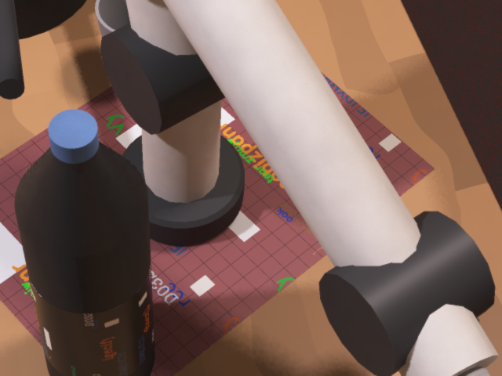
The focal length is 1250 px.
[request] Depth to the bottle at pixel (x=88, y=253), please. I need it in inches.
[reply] 31.7 inches.
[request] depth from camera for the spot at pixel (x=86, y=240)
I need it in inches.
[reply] 31.5 inches.
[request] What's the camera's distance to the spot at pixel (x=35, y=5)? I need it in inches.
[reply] 46.3 inches.
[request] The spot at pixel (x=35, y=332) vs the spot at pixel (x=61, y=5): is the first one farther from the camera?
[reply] No.
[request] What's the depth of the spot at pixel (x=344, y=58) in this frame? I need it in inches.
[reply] 47.7 inches.
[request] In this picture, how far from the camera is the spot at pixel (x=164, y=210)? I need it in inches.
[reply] 41.8 inches.
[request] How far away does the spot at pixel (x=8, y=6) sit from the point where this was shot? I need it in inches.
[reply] 41.8 inches.
